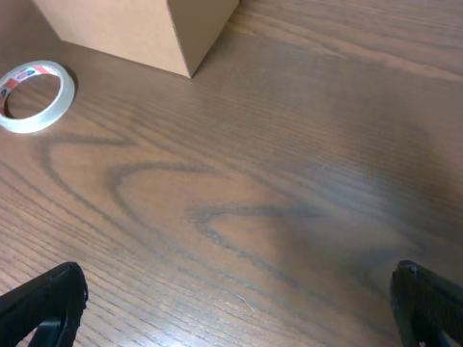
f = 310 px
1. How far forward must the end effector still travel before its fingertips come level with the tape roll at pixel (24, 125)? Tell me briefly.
Close to 24.9 cm.
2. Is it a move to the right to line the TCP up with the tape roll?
No.
